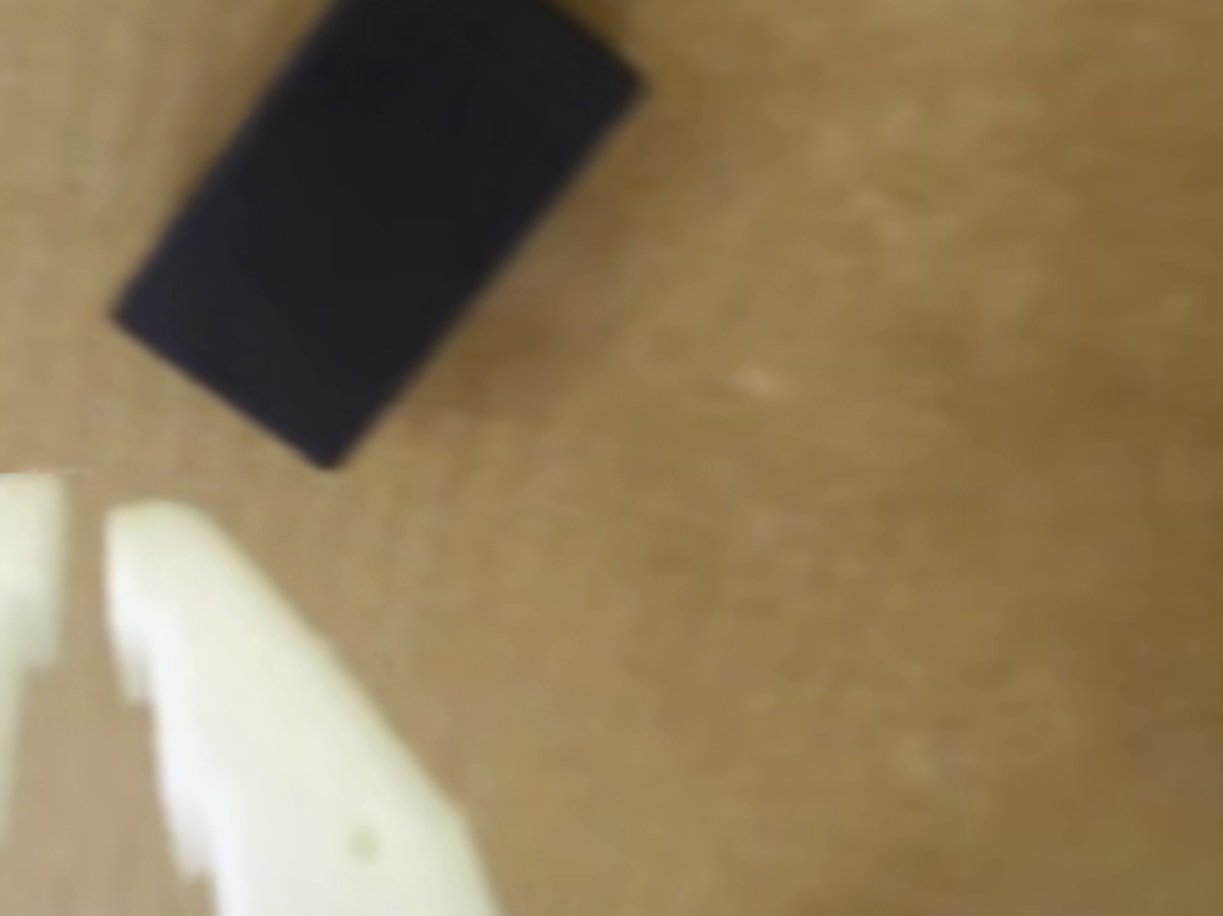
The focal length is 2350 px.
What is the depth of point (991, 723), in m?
0.206
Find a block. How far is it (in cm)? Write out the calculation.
Pixel: (380, 181)
Edges: (261, 105), (489, 281)
Size in the image = sqrt((489 - 261)^2 + (281 - 105)^2) = 288 px
True size ≈ 2.2 cm
Depth = focal length * true size / size in the image = 2350 * 2.2 / 288 = 18.0 cm
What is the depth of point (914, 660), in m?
0.204
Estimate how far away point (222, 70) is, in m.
0.191
